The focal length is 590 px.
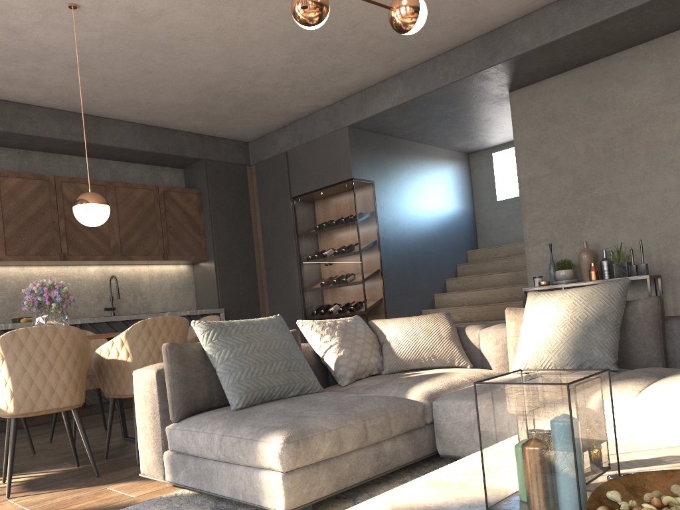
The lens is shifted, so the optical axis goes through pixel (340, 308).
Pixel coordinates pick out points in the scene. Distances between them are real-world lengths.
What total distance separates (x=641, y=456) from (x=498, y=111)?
5556mm

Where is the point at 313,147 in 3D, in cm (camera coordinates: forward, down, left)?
(670, -185, 31)

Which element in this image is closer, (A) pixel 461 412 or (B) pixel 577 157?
(A) pixel 461 412

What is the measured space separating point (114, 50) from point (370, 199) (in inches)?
114

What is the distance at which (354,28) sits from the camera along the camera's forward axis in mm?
4790

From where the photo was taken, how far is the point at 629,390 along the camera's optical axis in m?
2.15

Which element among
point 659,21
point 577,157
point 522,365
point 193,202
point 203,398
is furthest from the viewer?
point 193,202

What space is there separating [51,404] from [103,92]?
3.67 metres

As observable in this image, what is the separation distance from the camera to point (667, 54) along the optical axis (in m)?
4.79

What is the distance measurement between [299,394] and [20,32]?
12.0ft

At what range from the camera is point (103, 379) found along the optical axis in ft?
11.4

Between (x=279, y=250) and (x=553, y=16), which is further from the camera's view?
(x=279, y=250)

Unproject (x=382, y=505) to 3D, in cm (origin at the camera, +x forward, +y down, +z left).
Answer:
(128, 43, -9)

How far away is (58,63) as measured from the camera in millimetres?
4885

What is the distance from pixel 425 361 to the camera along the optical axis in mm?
3313

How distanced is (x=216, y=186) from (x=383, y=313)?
2.57m

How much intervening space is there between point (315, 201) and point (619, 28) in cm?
342

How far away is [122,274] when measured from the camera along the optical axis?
22.0 feet

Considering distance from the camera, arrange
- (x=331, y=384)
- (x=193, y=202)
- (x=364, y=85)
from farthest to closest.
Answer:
(x=193, y=202) > (x=364, y=85) > (x=331, y=384)

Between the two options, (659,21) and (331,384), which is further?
(659,21)

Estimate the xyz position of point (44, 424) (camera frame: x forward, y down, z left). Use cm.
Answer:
(546, 107, 275)

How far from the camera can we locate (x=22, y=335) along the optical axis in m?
2.91

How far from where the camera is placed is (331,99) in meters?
6.30
